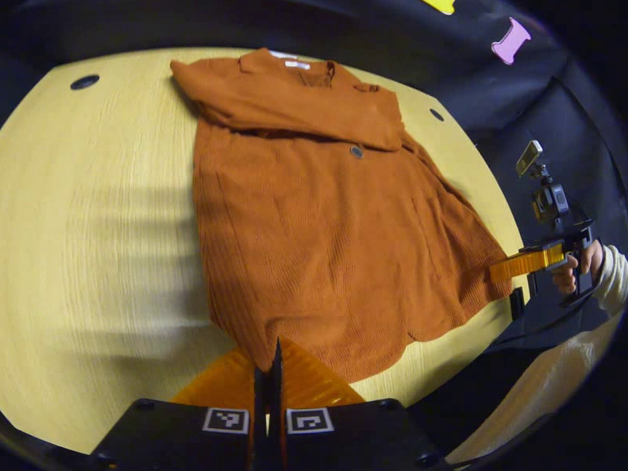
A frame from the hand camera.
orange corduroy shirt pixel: column 322, row 225
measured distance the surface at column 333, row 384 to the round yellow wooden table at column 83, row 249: 24.6 centimetres
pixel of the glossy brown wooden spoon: not in this picture
